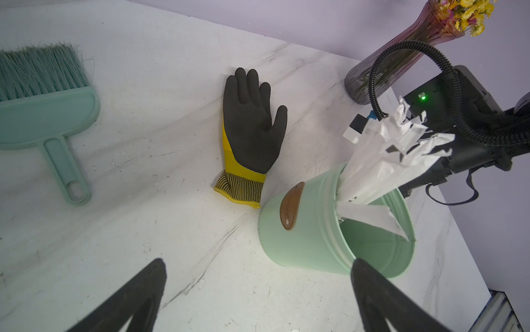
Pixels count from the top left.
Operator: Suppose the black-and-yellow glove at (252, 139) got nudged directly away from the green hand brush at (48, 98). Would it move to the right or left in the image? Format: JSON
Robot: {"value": "right"}
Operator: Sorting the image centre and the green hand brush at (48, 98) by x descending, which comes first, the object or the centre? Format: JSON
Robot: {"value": "the centre"}
